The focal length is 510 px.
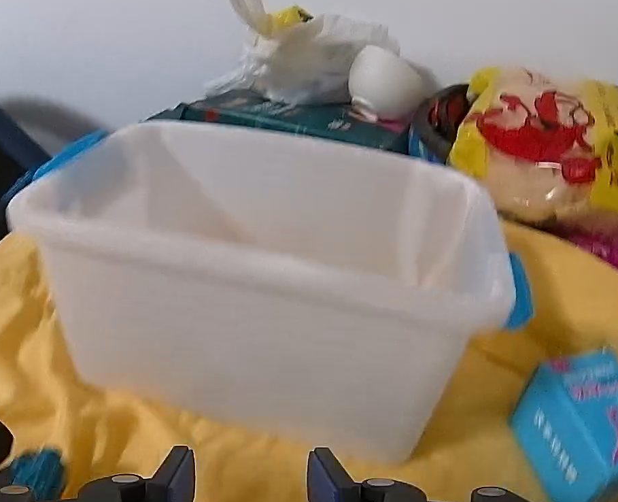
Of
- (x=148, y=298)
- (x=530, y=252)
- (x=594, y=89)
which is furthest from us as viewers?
(x=594, y=89)

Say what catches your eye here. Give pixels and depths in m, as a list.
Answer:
- white plastic bin [258, 326]: 0.254 m
- yellow bag [578, 156]: 0.400 m
- blue tissue box [591, 441]: 0.264 m
- green carton [299, 118]: 0.593 m

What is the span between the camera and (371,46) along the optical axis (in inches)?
23.07

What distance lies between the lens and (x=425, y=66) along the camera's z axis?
0.658 metres

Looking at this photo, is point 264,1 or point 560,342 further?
point 264,1

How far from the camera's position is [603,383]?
12.01 inches

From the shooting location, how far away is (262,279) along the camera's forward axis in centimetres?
22.3

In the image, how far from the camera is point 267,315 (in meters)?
0.248

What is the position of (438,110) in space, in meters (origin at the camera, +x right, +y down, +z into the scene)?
(0.152, -0.168, 0.570)

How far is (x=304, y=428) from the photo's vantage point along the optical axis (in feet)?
0.962

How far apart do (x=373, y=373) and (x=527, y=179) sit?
268 millimetres

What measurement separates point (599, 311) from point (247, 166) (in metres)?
0.295

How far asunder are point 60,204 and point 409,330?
21.8 cm

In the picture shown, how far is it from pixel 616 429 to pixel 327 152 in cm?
27.9

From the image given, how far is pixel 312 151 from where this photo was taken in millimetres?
374

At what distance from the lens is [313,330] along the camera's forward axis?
247 mm

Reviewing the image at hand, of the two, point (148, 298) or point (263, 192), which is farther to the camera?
point (263, 192)

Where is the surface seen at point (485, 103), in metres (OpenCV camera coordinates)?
(0.174, -0.148, 0.464)
